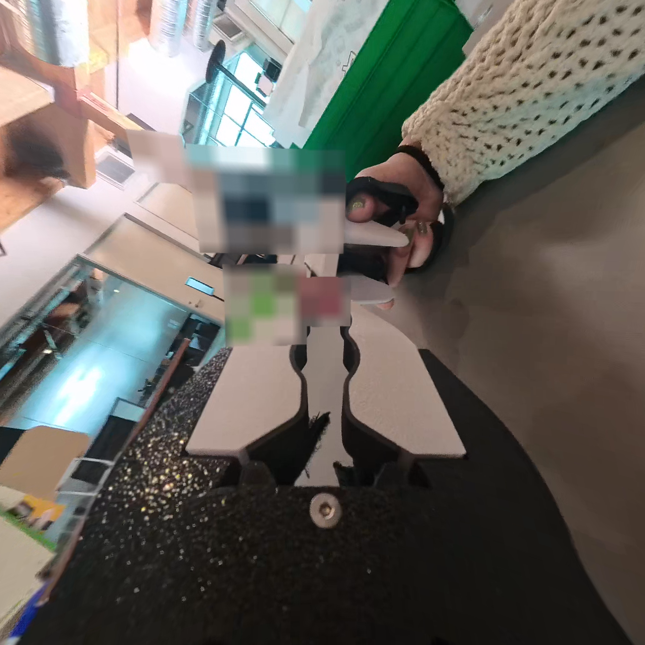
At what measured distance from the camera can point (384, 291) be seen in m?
0.187

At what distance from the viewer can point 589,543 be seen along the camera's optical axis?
9.3 cm

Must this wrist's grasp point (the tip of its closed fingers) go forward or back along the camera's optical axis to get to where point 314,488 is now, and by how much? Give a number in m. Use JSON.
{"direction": "back", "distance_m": 0.091}

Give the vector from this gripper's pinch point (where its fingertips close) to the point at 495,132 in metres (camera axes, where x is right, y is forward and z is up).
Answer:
(0.123, 0.051, 0.128)

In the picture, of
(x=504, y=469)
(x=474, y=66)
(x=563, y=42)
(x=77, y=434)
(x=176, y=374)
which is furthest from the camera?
(x=176, y=374)

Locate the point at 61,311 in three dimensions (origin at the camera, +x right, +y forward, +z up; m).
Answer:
(-3.192, 3.307, 0.138)

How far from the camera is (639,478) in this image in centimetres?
9.1

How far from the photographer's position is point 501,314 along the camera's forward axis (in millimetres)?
160

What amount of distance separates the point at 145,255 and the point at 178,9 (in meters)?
3.123

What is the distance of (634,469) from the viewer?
0.304ft

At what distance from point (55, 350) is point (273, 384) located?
4.350 m

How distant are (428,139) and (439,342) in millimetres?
161

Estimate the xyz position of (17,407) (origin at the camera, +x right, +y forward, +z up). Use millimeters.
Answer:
(-3116, 2763, -873)

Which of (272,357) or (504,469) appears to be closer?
(504,469)

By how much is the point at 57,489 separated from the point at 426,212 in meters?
1.804

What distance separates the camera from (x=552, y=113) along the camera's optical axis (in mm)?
173

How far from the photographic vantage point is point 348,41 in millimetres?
415

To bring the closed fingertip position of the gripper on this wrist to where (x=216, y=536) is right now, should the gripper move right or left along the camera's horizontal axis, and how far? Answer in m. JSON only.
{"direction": "left", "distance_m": 0.019}

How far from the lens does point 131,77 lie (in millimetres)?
3724

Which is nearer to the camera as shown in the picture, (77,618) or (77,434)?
(77,618)

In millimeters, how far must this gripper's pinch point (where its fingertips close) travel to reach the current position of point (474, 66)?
201

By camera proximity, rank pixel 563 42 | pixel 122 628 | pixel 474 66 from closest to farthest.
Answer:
1. pixel 122 628
2. pixel 563 42
3. pixel 474 66

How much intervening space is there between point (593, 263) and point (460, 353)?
0.076 m

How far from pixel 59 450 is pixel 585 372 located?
5.861 feet

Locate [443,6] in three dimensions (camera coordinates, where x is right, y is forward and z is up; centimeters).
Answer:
(14.2, 31.6, 36.9)

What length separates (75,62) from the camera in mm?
2233

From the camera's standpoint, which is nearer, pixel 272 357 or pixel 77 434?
pixel 272 357
